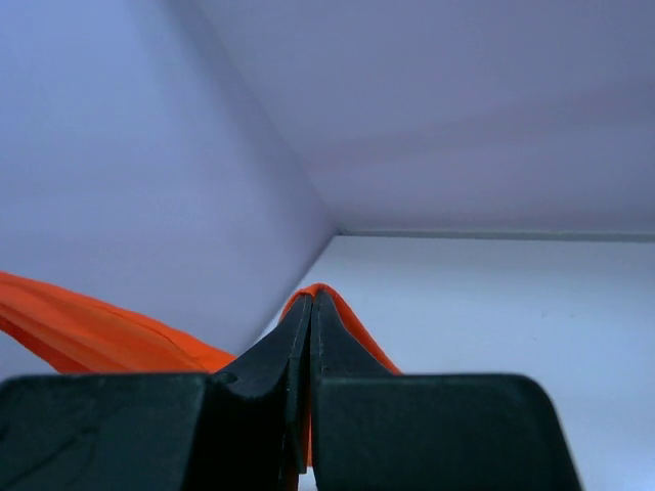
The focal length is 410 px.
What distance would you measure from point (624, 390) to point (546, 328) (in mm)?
145

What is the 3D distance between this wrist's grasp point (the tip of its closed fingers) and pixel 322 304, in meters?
0.019

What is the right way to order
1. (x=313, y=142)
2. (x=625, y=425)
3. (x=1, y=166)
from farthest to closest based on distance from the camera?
(x=313, y=142) > (x=1, y=166) > (x=625, y=425)

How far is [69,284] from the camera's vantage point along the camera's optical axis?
29.87 inches

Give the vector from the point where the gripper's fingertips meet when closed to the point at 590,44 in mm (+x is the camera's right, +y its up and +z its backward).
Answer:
(386, 317, -435)

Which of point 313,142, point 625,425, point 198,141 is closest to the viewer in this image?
point 625,425

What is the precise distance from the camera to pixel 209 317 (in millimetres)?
975

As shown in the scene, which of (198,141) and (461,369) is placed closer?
(461,369)

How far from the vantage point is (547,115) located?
691 millimetres

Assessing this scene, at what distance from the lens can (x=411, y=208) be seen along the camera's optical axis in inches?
41.32

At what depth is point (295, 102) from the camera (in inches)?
39.17

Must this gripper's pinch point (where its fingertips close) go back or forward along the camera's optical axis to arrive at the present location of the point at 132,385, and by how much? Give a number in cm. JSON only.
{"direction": "back", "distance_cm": 11.6}

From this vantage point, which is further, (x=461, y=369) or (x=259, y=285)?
(x=259, y=285)

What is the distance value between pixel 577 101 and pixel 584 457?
0.532 metres

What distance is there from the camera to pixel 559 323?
2.233 feet

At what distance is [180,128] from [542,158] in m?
0.750

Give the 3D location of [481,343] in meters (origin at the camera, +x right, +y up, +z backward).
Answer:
(0.273, -0.170, -0.724)

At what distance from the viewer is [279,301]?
1.126 meters

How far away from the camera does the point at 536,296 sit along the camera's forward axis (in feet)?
2.428

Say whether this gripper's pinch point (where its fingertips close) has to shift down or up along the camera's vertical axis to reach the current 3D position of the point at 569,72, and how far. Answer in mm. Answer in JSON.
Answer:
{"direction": "up", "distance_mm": 294}

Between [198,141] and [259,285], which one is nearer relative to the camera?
[198,141]

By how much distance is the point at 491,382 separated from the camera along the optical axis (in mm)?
33

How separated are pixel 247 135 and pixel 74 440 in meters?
1.046

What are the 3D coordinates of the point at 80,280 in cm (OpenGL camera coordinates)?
(-48.0, -6.2, -77.2)

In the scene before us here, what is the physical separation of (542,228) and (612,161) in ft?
0.703

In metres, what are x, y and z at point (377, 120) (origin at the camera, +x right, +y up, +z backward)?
(0.106, 0.285, -0.898)

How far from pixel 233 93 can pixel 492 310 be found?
2.513ft
